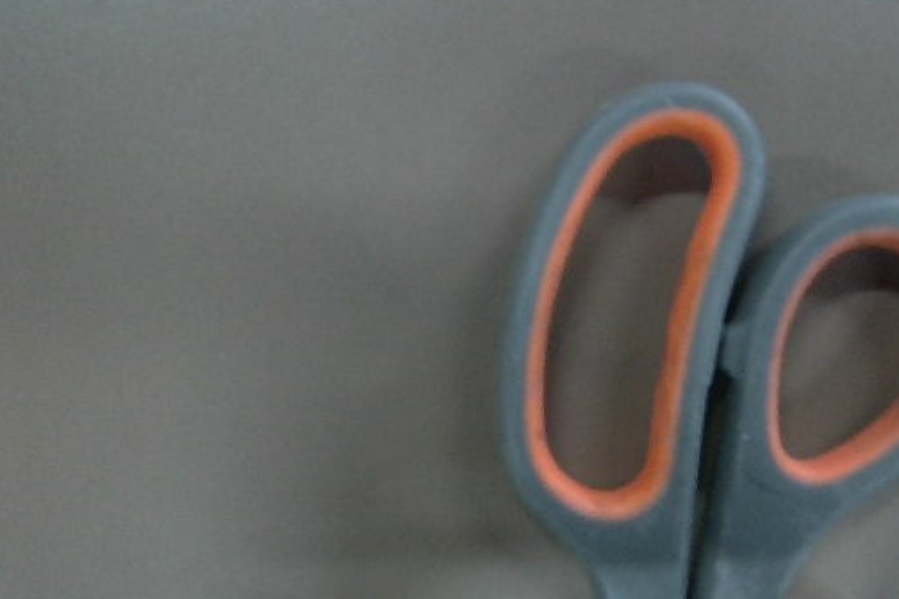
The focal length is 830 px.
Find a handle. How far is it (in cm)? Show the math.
Pixel: (628, 530)
Edges: (502, 380), (704, 416)
Apparent size = √((704 - 502)² + (416 - 380)²) = 205 px
Real size ≈ 3.3 cm
Distance = focal length × real size / apparent size = 830 × 3.3 / 205 = 13.4 cm
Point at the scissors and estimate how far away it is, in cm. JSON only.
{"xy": [692, 571], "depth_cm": 13.9}
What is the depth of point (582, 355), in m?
0.141
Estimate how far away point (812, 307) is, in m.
0.142
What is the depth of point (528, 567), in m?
0.144
